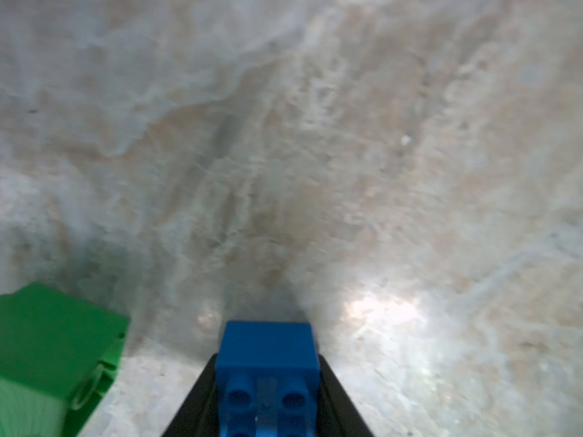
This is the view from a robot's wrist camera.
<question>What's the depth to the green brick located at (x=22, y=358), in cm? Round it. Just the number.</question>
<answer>6</answer>
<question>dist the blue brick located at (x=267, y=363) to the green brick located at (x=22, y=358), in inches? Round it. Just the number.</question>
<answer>3</answer>
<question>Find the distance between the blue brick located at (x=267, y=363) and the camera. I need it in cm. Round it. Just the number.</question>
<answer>7</answer>
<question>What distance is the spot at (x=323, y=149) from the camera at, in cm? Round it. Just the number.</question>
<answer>8</answer>
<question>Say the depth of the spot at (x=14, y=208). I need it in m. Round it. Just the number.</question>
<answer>0.08</answer>
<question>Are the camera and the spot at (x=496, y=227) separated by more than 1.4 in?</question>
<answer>Yes</answer>
